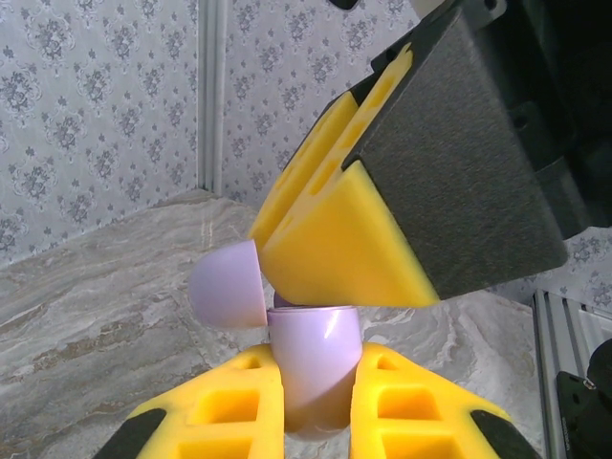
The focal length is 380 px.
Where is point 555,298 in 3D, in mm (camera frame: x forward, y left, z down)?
(654, -430, 121)

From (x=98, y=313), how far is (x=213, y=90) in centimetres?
52.4

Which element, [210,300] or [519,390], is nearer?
[210,300]

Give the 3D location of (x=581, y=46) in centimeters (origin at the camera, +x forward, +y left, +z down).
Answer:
(8.2, -6.0, -4.1)

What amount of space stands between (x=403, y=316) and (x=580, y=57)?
20.00 inches

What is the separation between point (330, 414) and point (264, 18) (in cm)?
77.9

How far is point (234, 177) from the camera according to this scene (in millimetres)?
886

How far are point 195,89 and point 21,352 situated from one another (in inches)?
22.88

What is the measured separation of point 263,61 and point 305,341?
0.766 meters

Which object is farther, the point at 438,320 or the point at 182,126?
the point at 182,126

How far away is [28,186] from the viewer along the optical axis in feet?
1.791

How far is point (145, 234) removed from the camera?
65.0 cm

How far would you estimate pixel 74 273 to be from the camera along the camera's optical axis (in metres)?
0.533

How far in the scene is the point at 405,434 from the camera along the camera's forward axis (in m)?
0.056

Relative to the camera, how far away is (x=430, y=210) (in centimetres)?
7.5

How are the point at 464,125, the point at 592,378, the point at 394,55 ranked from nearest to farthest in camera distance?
the point at 464,125, the point at 394,55, the point at 592,378

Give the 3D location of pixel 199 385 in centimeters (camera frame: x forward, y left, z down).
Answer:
(6.9, 2.1, 2.9)

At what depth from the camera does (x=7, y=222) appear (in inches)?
21.03

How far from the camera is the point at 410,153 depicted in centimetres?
7.2

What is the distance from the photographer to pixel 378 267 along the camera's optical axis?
78mm

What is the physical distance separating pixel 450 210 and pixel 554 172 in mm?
31

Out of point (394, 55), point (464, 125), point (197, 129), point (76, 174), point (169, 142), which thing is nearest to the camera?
point (464, 125)

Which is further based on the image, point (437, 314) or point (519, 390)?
point (437, 314)
